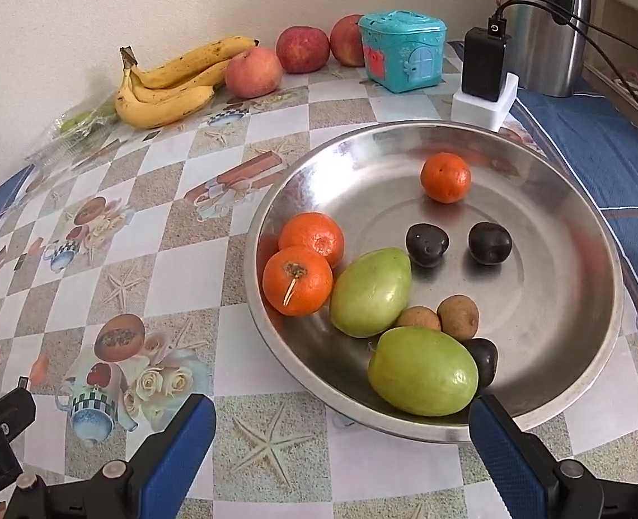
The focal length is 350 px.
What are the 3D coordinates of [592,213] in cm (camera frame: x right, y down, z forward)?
(18.1, -3.8, 17.5)

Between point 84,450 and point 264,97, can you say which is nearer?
point 84,450

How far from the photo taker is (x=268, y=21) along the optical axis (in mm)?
435

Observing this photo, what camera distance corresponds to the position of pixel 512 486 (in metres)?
0.06

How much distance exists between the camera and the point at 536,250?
0.660 feet

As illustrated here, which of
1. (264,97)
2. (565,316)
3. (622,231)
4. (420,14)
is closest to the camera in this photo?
(565,316)

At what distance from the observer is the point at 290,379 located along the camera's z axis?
18.2 centimetres

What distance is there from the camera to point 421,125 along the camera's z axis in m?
0.25

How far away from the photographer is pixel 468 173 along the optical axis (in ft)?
0.73

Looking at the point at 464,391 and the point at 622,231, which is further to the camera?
the point at 622,231

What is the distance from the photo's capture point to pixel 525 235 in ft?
0.69

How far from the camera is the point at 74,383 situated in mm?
203

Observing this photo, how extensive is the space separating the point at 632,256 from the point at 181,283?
0.35 metres

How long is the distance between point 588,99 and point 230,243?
1.603 feet

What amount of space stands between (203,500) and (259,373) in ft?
0.27

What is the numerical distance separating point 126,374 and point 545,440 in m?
0.26

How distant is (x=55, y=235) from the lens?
0.33 metres

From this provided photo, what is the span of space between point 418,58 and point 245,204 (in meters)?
0.24

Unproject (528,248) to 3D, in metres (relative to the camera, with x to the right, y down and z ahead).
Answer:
(0.142, -0.011, 0.204)

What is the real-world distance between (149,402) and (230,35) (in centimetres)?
51.7

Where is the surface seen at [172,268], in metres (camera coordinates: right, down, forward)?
(-0.114, 0.004, 0.250)

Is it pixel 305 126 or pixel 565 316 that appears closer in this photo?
pixel 565 316

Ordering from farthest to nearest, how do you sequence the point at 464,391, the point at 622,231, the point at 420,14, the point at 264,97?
1. the point at 264,97
2. the point at 420,14
3. the point at 622,231
4. the point at 464,391
